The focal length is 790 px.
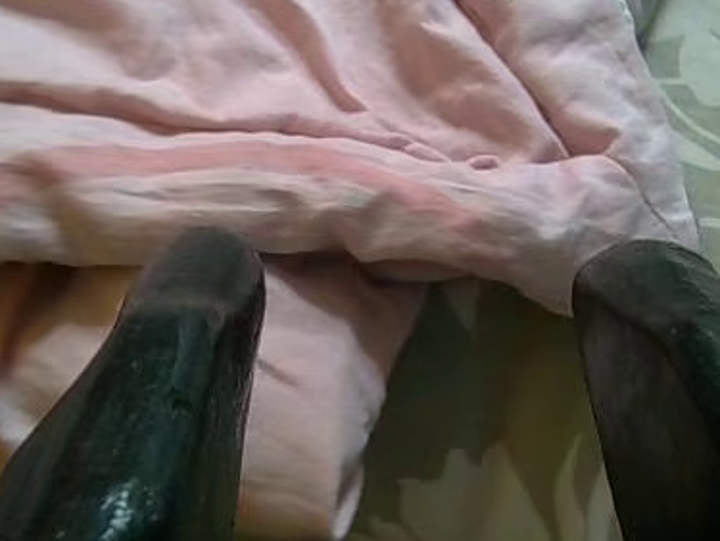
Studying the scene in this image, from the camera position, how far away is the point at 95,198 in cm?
18.9

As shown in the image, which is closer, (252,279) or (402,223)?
(252,279)

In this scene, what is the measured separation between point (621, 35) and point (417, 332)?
0.12m

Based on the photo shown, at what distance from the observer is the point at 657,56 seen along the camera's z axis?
282 mm

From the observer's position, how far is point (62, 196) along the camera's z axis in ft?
0.62

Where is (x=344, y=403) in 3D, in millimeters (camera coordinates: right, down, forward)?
(-4, 33, 195)

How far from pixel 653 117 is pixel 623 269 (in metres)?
0.17

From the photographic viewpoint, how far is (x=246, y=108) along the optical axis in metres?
0.22

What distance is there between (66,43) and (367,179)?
0.10 metres

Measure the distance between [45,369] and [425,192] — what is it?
0.11 meters

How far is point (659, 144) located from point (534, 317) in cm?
6.9

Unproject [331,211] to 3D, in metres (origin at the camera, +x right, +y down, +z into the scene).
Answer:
(-0.007, -0.015, 0.199)

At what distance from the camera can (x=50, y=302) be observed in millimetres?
197

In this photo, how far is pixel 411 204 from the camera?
0.669 ft

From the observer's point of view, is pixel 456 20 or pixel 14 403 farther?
pixel 456 20

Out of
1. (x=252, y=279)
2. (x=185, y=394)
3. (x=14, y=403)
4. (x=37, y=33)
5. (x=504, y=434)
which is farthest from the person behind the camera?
(x=504, y=434)

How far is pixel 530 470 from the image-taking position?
264mm

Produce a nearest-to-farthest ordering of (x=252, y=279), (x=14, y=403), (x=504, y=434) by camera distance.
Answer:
1. (x=252, y=279)
2. (x=14, y=403)
3. (x=504, y=434)

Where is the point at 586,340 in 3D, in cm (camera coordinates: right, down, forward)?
(2.9, 0.9, 10.1)

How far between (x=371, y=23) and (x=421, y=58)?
0.02m

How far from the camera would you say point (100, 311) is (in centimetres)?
19.3

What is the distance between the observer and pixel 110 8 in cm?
23.4

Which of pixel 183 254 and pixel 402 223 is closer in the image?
pixel 183 254
